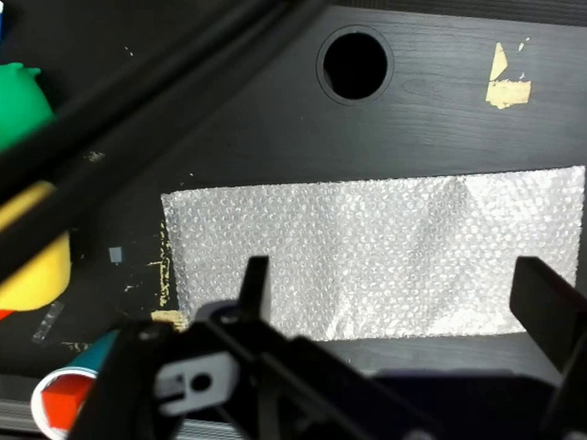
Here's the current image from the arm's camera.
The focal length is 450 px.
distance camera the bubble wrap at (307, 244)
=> ~567 mm.
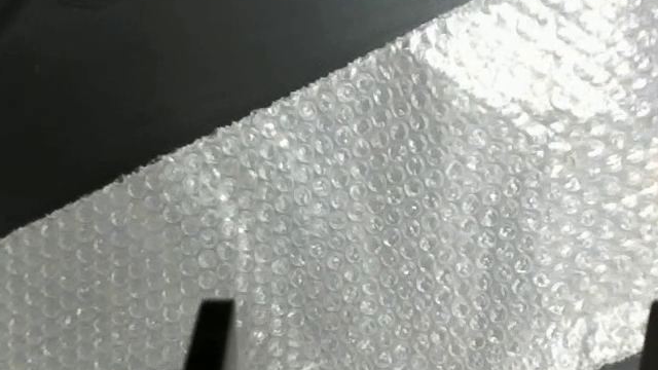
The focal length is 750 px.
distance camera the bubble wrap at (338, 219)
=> ~429 mm.
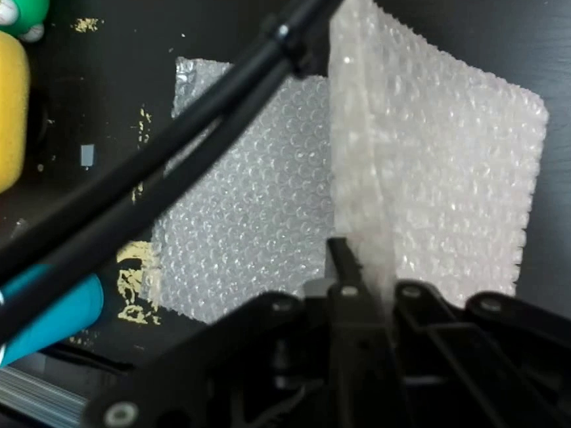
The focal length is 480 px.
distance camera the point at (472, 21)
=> ~334 mm.
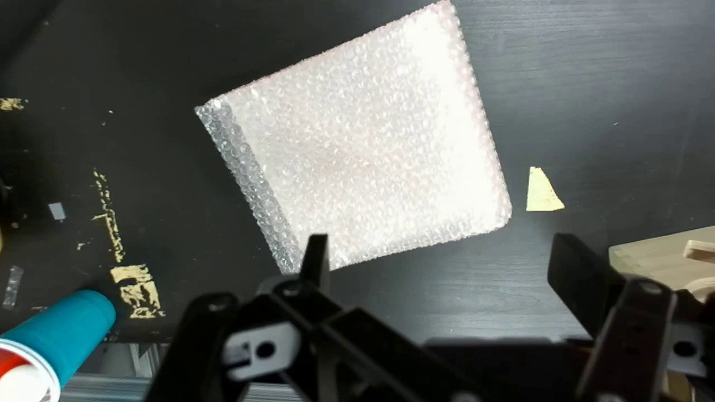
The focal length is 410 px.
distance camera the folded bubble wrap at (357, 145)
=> ~417 mm.
